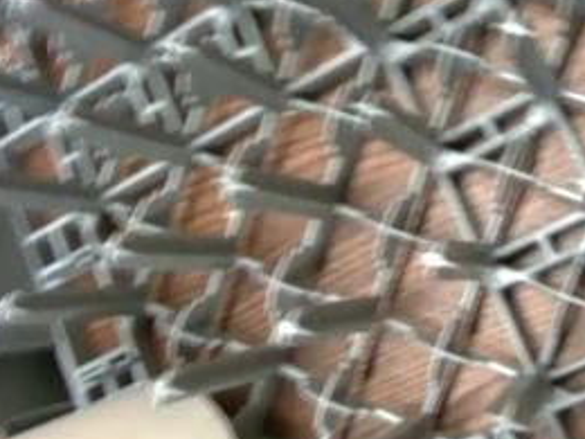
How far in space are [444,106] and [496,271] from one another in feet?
0.244

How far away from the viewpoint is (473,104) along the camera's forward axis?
30.6cm

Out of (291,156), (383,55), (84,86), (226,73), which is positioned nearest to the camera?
(226,73)

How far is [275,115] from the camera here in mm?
337

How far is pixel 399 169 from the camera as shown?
1.050ft

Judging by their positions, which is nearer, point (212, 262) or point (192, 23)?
point (212, 262)

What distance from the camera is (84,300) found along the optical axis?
321 mm

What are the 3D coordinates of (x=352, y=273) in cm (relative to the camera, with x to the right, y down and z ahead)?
(2.8, 2.4, 32.9)

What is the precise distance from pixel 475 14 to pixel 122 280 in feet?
0.688

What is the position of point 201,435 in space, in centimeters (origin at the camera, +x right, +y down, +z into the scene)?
(-3.4, 8.2, 28.3)

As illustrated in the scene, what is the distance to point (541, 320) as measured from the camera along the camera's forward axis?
0.284 metres

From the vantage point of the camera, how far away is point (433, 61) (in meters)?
0.313

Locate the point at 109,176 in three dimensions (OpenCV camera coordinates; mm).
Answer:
(-87, -21, 372)

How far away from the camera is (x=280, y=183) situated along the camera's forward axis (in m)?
0.274

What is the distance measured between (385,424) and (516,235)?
0.329 ft

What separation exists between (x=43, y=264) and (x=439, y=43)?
0.224 meters

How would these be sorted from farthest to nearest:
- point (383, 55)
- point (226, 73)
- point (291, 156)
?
point (291, 156), point (383, 55), point (226, 73)

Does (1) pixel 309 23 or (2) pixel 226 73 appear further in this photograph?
(1) pixel 309 23

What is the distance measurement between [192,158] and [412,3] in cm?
12.4

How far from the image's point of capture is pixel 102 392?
371mm

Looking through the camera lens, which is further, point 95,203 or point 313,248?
point 95,203

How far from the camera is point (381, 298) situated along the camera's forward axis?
31.3 cm

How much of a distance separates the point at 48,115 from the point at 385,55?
172 millimetres
